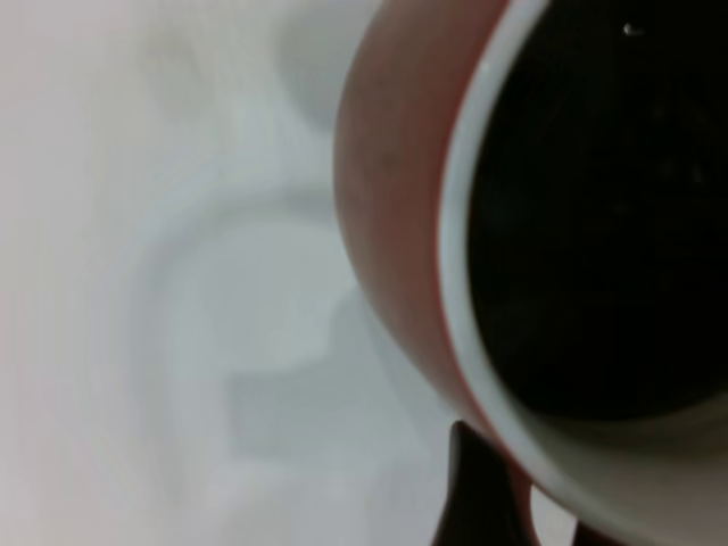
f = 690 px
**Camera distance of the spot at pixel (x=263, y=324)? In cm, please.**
18.6 centimetres.

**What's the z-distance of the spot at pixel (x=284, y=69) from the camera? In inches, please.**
6.7 inches.

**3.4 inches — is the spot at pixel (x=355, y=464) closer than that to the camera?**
No.

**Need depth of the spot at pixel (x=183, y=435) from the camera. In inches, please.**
7.6 inches.

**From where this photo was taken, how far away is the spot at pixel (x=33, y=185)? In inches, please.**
6.8 inches.

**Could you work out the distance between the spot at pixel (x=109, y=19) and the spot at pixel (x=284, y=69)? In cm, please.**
4.2 centimetres.

